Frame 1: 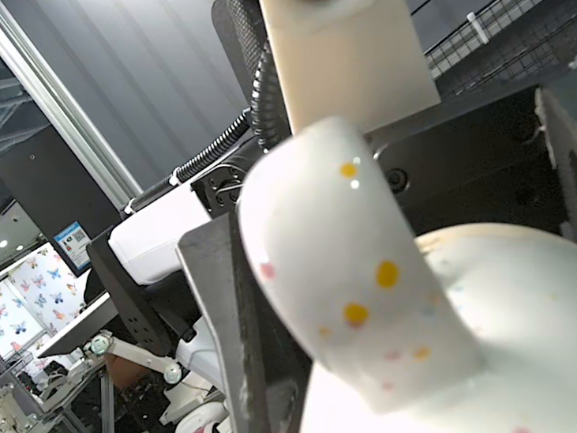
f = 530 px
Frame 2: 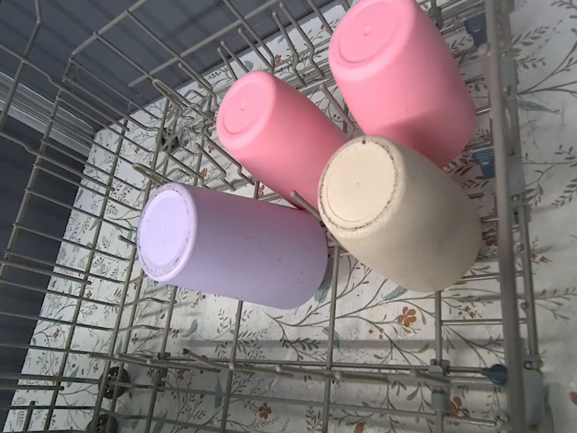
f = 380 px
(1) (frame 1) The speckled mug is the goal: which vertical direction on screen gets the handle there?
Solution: Down
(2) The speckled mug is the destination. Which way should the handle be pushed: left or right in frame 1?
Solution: Right
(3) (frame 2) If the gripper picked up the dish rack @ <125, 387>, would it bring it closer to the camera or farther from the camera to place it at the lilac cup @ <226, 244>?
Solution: Closer
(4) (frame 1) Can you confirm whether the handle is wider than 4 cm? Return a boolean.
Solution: False
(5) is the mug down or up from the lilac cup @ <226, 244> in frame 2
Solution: Up
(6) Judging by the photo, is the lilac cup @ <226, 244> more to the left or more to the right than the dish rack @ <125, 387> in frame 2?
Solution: Right
